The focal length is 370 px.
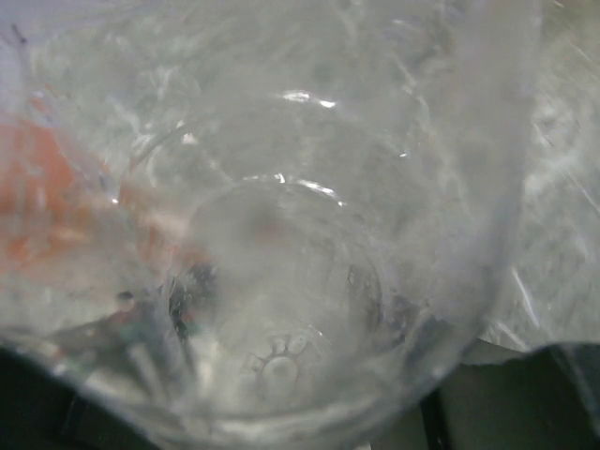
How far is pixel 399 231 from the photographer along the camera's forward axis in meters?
0.287

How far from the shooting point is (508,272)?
0.848 ft

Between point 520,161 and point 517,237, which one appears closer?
point 517,237

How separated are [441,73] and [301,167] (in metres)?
0.155

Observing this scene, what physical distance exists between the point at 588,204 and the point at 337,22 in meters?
0.291

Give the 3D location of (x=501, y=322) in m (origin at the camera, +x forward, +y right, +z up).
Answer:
(0.248, 0.138, -0.065)

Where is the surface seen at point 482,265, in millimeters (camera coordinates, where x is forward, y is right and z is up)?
(264, 133, -28)

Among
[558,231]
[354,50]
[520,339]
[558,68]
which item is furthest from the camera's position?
[354,50]

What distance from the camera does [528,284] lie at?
0.830 ft

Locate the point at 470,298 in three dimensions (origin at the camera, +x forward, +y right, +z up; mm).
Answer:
(261, 122, -51)

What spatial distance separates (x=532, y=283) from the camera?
0.253 m

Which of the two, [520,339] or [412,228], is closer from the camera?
[520,339]

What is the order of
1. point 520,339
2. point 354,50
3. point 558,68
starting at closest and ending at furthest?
1. point 520,339
2. point 558,68
3. point 354,50

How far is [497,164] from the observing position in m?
0.289

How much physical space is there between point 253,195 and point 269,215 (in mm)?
27

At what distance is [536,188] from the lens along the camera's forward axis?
0.276 m

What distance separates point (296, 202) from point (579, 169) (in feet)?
0.716

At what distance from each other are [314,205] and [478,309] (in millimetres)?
144

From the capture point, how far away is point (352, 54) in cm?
36.6

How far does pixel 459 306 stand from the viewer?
0.855 ft

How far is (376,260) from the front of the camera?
0.915 ft

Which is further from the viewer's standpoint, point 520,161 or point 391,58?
point 391,58

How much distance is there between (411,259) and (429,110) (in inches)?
5.50
